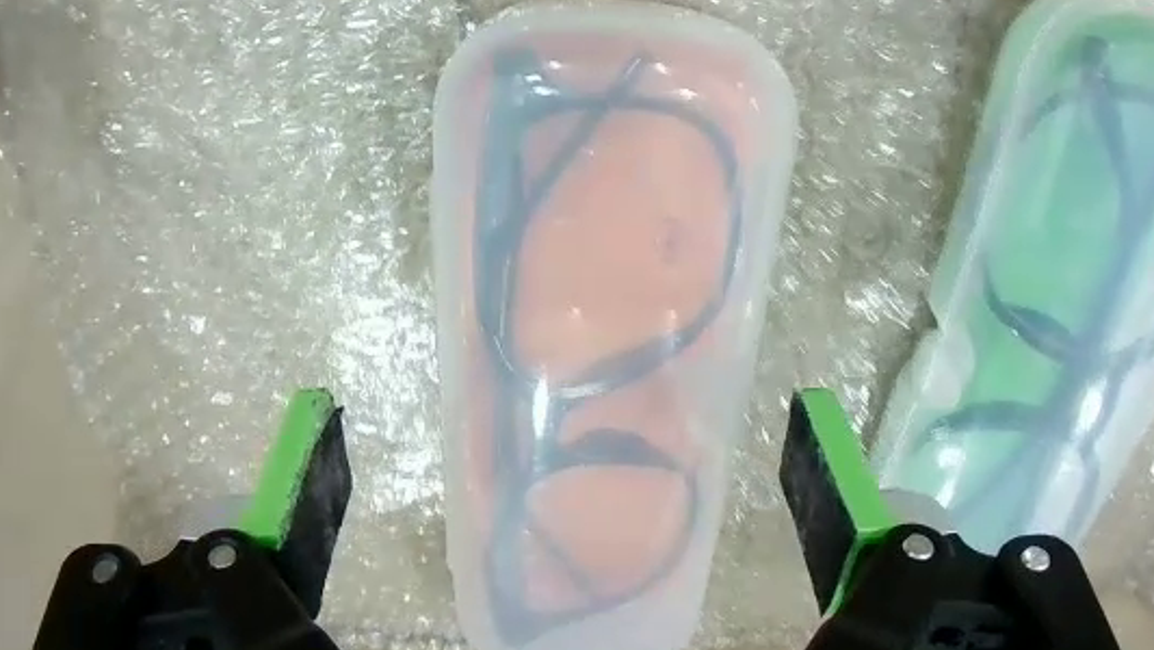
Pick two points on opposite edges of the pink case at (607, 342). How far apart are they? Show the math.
Actual span ~ 7.0 cm
Edges: (438, 337), (756, 347)
Apparent span = sqrt((756 - 438)**2 + (347 - 337)**2) = 318 px
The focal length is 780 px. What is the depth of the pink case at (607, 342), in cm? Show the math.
Distance from the camera = focal length * actual span / apparent span = 780 * 7.0 / 318 = 17.2 cm
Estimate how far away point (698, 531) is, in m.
0.191
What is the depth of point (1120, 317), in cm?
13.8
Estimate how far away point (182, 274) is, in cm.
16.5
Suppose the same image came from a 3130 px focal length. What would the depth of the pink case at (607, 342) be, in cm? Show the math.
Distance from the camera = focal length * actual span / apparent span = 3130 * 7.0 / 318 = 68.9 cm
